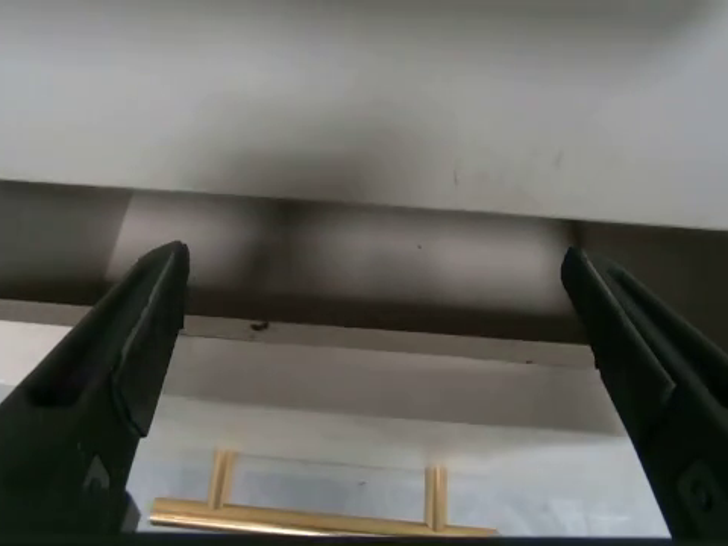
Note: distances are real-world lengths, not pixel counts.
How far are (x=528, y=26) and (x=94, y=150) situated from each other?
122mm

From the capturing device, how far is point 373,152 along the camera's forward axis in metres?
0.140

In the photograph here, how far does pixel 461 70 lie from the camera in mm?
116

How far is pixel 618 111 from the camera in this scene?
0.126m

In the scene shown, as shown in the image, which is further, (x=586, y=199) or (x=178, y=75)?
(x=586, y=199)

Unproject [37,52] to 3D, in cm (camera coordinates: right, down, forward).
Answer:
(-7.8, -5.2, 11.4)

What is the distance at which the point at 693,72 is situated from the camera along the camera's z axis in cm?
11.6

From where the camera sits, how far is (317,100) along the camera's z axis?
12.4cm

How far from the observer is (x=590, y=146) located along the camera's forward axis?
13.7 centimetres

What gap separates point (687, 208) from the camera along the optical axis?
0.161m

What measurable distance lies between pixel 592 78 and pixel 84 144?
13.7cm

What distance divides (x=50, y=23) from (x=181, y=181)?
0.056 metres

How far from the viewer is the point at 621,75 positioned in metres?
0.117

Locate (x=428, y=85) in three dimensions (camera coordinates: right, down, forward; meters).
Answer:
(0.015, -0.045, 0.119)

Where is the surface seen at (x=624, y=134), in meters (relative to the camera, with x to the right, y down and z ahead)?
(0.068, -0.037, 0.133)

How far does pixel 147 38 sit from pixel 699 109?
0.133 m

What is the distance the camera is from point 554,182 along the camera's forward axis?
15.1cm

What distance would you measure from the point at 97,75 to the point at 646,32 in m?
0.126

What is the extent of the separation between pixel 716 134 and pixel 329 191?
106 millimetres

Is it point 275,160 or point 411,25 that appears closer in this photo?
point 411,25

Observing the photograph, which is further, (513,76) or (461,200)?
(461,200)
